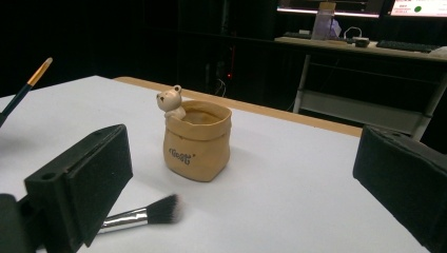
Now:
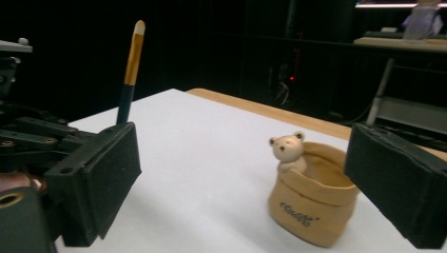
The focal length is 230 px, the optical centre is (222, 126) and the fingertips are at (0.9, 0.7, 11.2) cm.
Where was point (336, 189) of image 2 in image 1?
[202, 126]
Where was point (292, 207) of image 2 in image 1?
[176, 149]
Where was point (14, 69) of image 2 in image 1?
out of view
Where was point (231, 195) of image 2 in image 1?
[135, 155]
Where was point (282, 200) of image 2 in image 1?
[169, 147]
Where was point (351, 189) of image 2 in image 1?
[214, 125]
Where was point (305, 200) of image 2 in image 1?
[183, 141]
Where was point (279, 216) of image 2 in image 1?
[170, 162]
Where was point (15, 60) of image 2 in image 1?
out of view
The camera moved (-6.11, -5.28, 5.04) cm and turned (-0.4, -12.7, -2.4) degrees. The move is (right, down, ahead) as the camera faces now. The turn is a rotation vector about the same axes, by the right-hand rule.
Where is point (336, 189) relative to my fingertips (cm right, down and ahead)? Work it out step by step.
Same point in image 1: (202, 126)
Lens distortion: small
With the camera's turn undone = (202, 126) rotated by (0.4, 12.7, 2.4) degrees = (253, 125)
Disparity in x = 253 − 336 = -83 px
Pixels from centre = 253 − 222 = 31 px
Depth = (focal length × move right − pixels from centre × move ahead) ÷ disparity = (230 × (-6.11) − 31 × 5.04) ÷ (-83) = (-1405.3 − 156.24) ÷ (-83) = -1561.54 ÷ (-83) = 18.8 cm
Right of the camera = (x − centre x) × depth ÷ focal length = (336 − 222) × 18.8 ÷ 230 = 9.3 cm
Down from the camera = (y − centre y) × depth ÷ focal length = (189 − 126) × 18.8 ÷ 230 = 5.1 cm
From the fingertips = (right, down, depth) − fingertips = (9.3, 5.1, 18.8) − (0.9, 0.7, 11.2) = (8.4, 4.4, 7.6) cm
Would closing now pinch that exact spot? no
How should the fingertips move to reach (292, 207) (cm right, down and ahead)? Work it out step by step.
Same point in image 1: (176, 149)
Lens distortion: small
With the camera's turn undone = (176, 149) rotated by (0.4, 12.7, 2.4) degrees = (227, 146)
Disparity in x = 227 − 292 = -65 px
Pixels from centre = 227 − 222 = 5 px
Depth = (focal length × move right − pixels from centre × move ahead) ÷ disparity = (230 × (-6.11) − 5 × 5.04) ÷ (-65) = (-1405.3 − 25.2) ÷ (-65) = -1430.5 ÷ (-65) = 22.0 cm
Right of the camera = (x − centre x) × depth ÷ focal length = (292 − 222) × 22.0 ÷ 230 = 6.7 cm
Down from the camera = (y − centre y) × depth ÷ focal length = (207 − 126) × 22.0 ÷ 230 = 7.7 cm
From the fingertips = (right, down, depth) − fingertips = (6.7, 7.7, 22.0) − (0.9, 0.7, 11.2) = (5.8, 7.0, 10.8) cm
Would closing now pinch that exact spot? no
